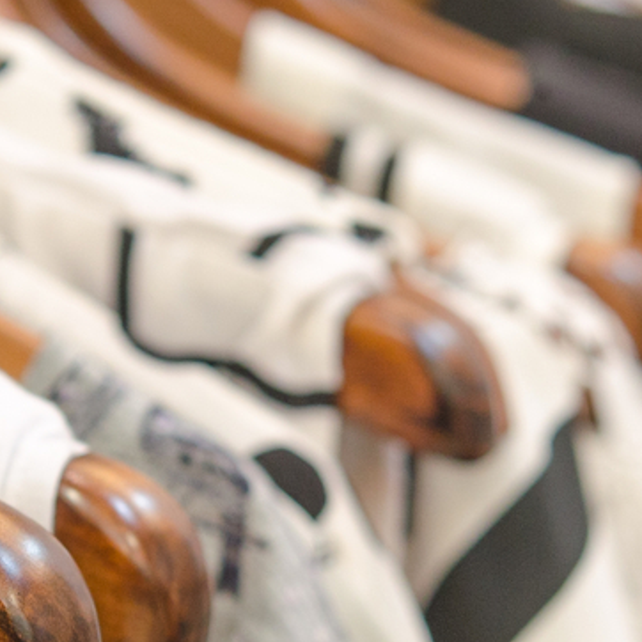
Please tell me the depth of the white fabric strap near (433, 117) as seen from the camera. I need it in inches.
20.0 in

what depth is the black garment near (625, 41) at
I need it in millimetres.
589 mm

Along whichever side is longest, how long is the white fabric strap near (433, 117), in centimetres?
12.0 cm

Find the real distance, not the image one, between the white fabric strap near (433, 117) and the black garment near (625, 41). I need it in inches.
4.6 in

